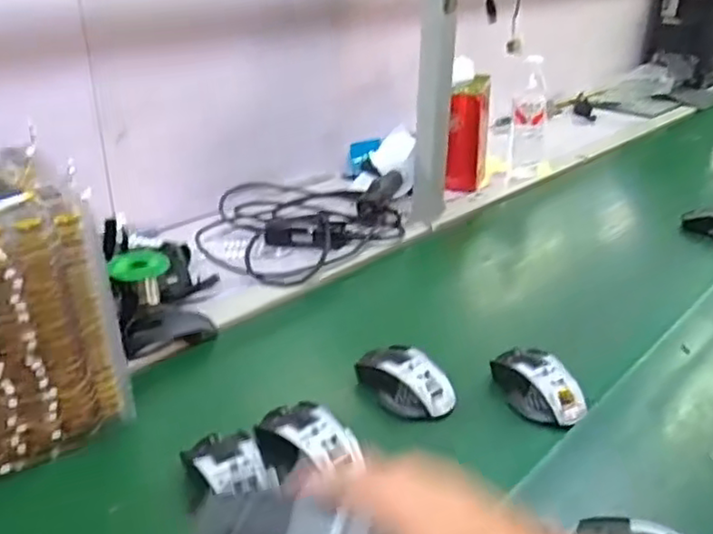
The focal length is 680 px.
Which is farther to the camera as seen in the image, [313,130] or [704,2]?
[704,2]

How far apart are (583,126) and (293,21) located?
110.8 cm

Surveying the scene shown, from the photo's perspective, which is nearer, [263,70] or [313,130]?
[263,70]

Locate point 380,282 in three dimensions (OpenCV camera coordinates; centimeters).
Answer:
(4.5, 3.0, 127.4)

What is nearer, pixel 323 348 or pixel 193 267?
pixel 193 267

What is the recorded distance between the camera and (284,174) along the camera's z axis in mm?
1271

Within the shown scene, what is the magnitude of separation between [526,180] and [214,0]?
2.354 ft

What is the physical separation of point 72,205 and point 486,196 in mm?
854

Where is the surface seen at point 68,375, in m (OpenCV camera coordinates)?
(-0.259, 0.098, 0.633)

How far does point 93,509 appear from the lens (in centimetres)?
61.5

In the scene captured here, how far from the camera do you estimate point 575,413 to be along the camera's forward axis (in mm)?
694

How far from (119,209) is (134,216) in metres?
0.031

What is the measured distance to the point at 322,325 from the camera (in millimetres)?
1233

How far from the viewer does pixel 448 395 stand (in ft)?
2.340

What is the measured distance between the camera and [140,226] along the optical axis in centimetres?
107.3

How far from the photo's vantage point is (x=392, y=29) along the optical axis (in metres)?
1.335

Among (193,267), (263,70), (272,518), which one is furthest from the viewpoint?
(263,70)

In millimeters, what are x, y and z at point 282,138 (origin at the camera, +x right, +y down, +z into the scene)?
(-133, -232, 1245)

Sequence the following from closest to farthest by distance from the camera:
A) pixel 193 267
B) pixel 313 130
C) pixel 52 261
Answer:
pixel 52 261 < pixel 193 267 < pixel 313 130

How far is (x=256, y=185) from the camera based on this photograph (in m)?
1.241

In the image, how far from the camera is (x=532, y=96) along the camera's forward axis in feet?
4.344

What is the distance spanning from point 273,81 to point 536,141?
53.7cm

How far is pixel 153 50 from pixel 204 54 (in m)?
0.090
